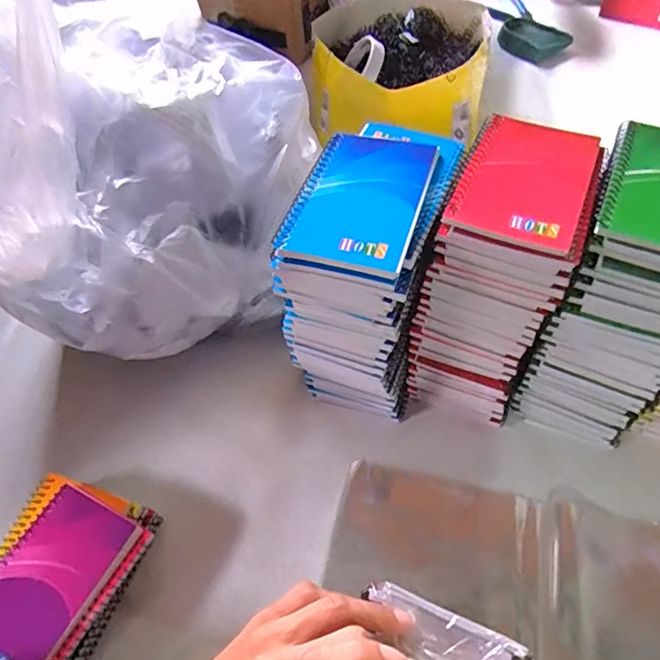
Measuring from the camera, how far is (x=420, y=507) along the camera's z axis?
17.38 inches

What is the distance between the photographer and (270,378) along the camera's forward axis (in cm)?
50.1

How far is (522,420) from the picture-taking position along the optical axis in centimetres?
47.5

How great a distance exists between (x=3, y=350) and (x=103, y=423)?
15.5 centimetres

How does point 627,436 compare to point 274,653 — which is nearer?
point 274,653

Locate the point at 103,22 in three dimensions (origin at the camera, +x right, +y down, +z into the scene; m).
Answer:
(-0.198, -0.270, 0.442)

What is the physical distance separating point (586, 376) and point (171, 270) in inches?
13.63

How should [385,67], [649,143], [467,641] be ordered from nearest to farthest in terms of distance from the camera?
1. [467,641]
2. [649,143]
3. [385,67]

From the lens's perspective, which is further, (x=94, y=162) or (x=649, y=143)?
(x=94, y=162)

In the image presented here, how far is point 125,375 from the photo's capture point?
0.519 meters

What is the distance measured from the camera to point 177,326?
44.7 centimetres

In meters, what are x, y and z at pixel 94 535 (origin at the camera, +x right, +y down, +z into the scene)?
(-0.178, 0.155, 0.381)

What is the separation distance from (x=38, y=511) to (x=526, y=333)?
0.405 m

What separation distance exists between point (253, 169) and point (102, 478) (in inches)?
12.83

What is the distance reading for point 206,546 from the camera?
16.80 inches

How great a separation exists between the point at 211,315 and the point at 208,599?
234mm

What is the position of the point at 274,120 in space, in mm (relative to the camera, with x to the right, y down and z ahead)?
(-55, -206, 495)

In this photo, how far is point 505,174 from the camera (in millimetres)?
352

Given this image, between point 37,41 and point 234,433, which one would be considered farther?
point 234,433

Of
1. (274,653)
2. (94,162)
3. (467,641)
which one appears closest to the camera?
(274,653)

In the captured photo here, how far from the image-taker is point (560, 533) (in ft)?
1.361

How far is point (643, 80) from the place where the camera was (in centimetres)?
83.8

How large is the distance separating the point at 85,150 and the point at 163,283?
0.117m
